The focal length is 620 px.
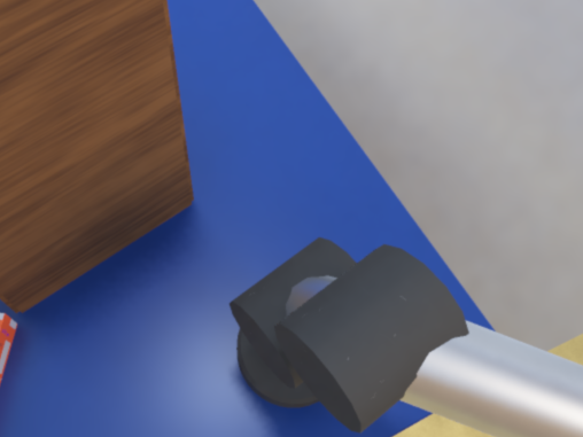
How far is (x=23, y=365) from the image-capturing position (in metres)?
0.64

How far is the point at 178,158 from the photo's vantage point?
629 millimetres

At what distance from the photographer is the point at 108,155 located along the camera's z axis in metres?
0.54

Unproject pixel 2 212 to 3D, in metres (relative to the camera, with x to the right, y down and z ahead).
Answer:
(-0.243, -0.005, 0.499)

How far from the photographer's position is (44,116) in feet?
1.45

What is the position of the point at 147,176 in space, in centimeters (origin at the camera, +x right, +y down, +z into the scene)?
(-14.5, -4.3, 61.4)

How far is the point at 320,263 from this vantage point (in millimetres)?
508

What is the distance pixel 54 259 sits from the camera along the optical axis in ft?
2.04

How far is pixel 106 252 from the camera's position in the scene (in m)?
0.69

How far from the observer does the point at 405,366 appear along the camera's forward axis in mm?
401

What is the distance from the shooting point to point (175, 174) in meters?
0.65
